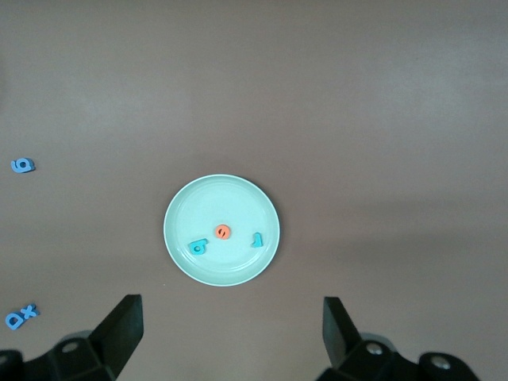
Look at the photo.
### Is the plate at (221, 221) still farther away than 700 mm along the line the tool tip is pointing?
nope

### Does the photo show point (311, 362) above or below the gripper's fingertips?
Point (311, 362) appears below the gripper's fingertips in the photo.

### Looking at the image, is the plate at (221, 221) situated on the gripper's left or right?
Left, that's it.

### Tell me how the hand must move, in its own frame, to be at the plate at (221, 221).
Move 47 mm left, 37 mm down and 377 mm forward.

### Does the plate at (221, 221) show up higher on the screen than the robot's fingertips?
Yep.

